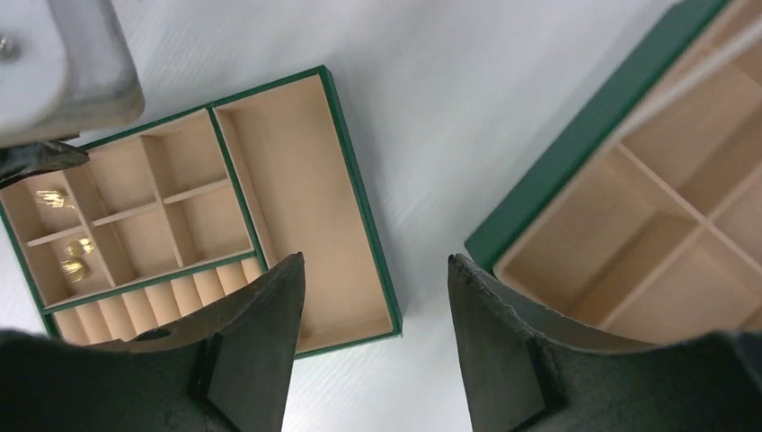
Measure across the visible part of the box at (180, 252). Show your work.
True span ≈ 21.7 cm
Opposite edges: (33, 295), (366, 198)
Span in pixels = √((366 - 33)² + (295 - 198)²) = 347 px
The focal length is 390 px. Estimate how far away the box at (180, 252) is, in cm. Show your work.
Distance from the camera = focal length · true span / span in pixels = 390 · 21.7 / 347 = 24.4 cm
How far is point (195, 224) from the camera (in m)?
0.247
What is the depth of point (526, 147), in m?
0.224
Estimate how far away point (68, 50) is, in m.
0.082
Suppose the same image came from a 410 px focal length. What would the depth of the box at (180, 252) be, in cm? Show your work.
Distance from the camera = focal length · true span / span in pixels = 410 · 21.7 / 347 = 25.6 cm
